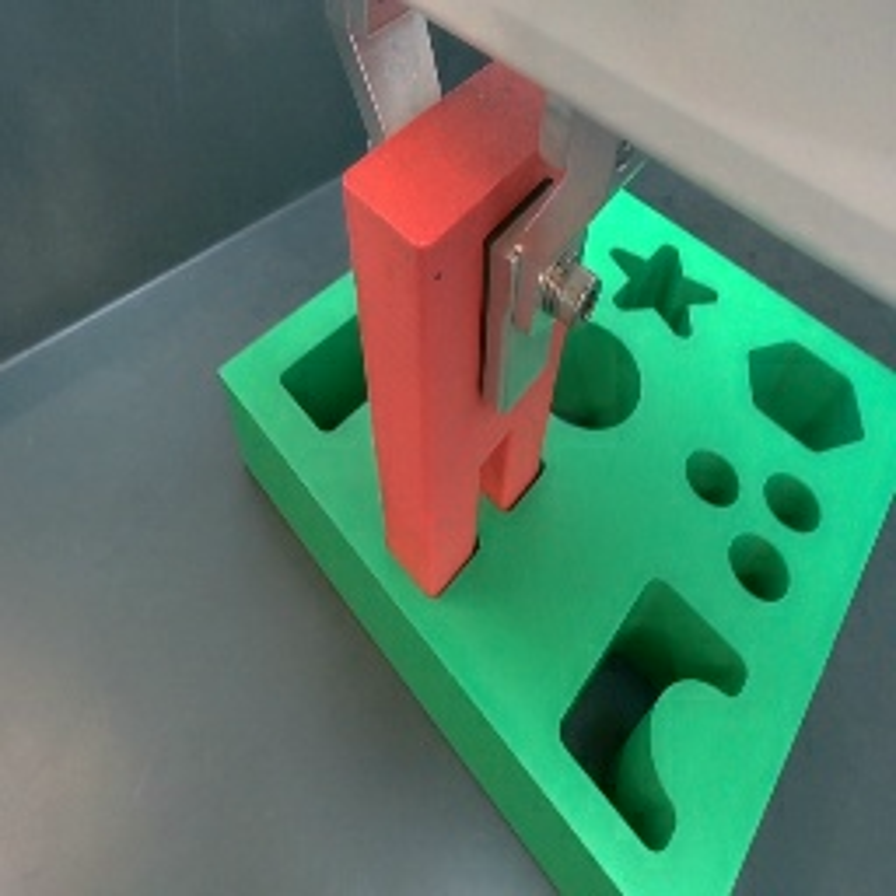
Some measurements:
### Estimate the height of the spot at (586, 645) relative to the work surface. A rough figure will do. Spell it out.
five centimetres

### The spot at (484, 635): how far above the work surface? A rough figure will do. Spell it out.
five centimetres

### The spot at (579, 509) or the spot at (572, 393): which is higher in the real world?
the spot at (579, 509)

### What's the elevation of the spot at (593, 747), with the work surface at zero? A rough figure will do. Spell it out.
zero centimetres

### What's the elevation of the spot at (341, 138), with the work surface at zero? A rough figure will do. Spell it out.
two centimetres

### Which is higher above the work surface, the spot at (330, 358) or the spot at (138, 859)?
the spot at (330, 358)

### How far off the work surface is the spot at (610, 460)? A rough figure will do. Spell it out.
five centimetres

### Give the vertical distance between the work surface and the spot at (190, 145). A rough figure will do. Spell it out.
five centimetres

